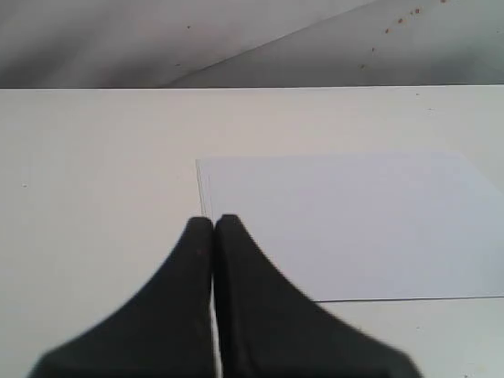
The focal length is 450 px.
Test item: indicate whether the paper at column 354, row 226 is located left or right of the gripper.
right
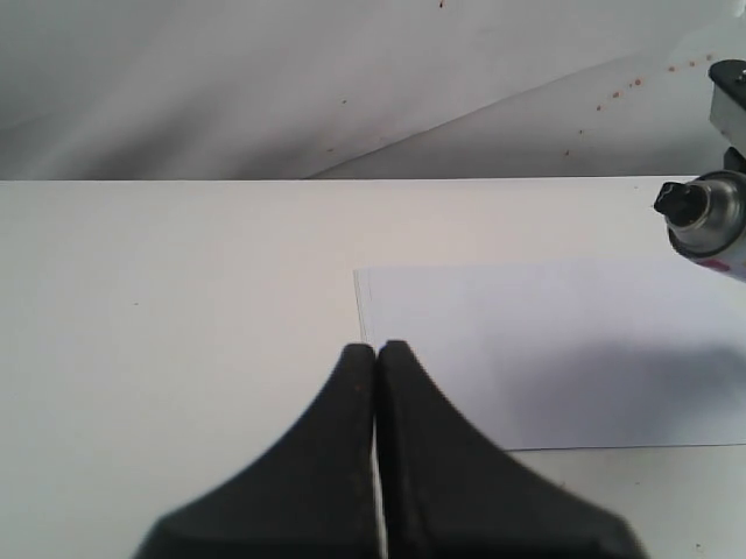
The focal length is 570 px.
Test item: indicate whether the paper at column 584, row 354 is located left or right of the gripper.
right
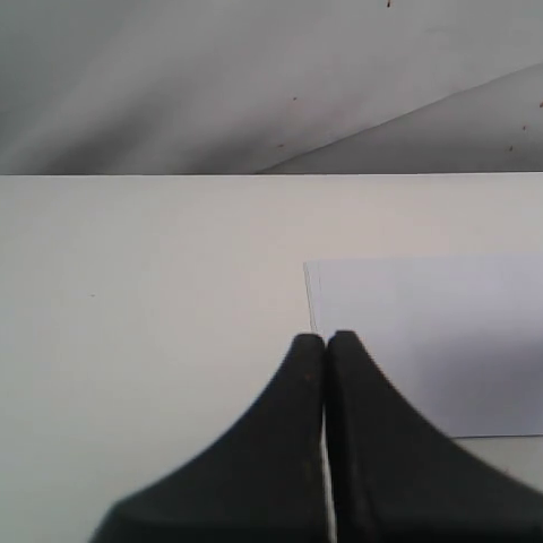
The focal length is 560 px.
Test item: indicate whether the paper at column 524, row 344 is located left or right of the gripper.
right
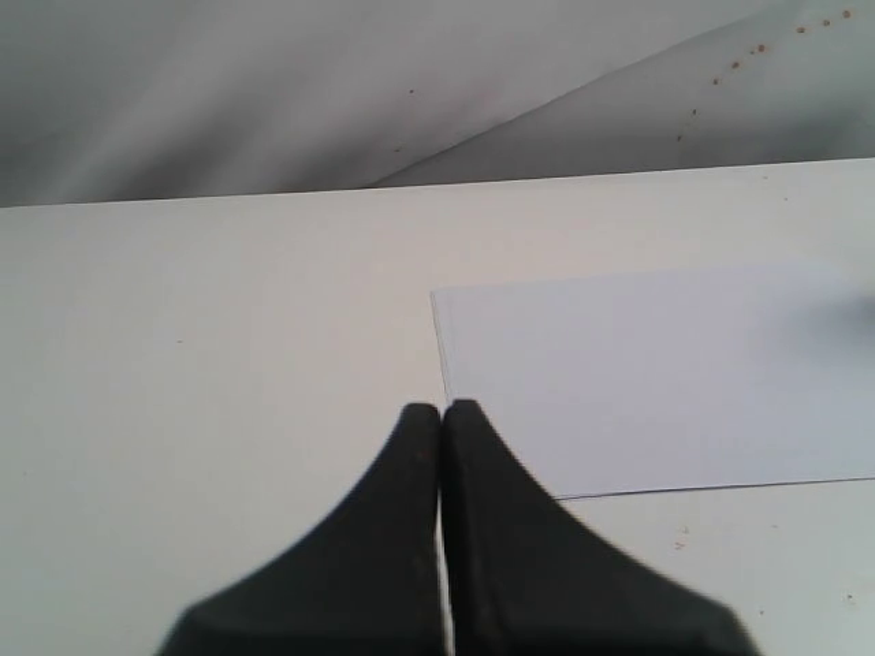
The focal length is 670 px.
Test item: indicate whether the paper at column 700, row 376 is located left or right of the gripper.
right
